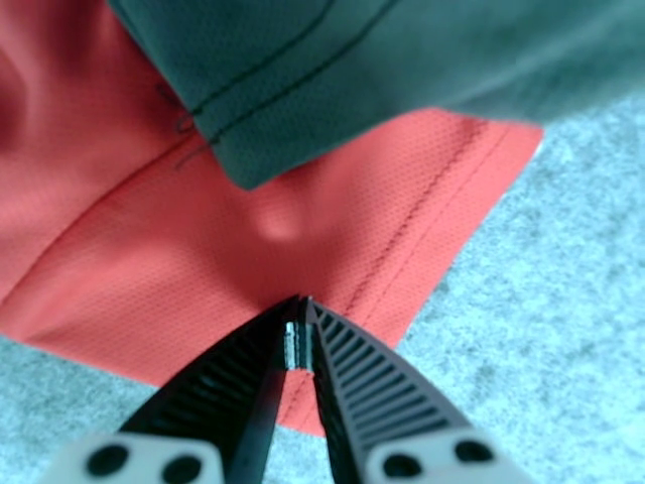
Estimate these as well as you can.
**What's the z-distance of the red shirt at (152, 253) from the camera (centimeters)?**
Looks like 11.8 centimeters.

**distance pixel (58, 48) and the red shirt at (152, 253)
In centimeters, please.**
Best guess: 5.1 centimeters.

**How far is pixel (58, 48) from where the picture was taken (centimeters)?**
Somewhere near 9.8 centimeters.

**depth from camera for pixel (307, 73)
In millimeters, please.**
Roughly 94 millimeters.

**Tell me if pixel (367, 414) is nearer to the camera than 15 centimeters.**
Yes

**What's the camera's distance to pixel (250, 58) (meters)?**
Pixel (250, 58) sits about 0.094 meters away.

